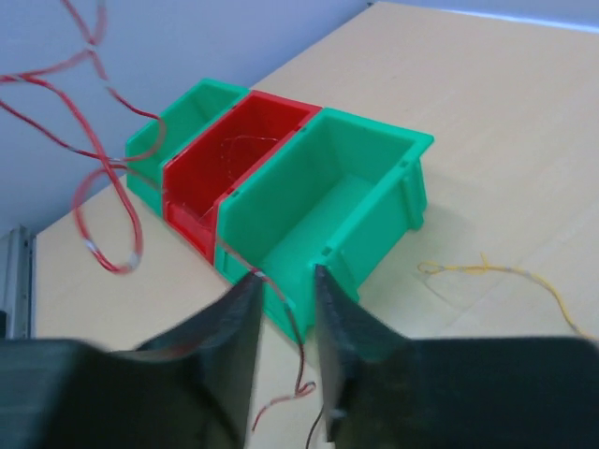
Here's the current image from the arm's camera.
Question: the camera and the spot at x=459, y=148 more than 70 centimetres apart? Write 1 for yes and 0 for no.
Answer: 0

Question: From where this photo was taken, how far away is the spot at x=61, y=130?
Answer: 56.6 centimetres

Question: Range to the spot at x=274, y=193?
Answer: 34.2 centimetres

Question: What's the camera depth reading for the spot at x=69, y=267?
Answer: 48.1 centimetres

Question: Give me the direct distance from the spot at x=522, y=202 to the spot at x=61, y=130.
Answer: 62.7 centimetres

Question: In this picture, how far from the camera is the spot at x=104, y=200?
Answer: 56.1 centimetres

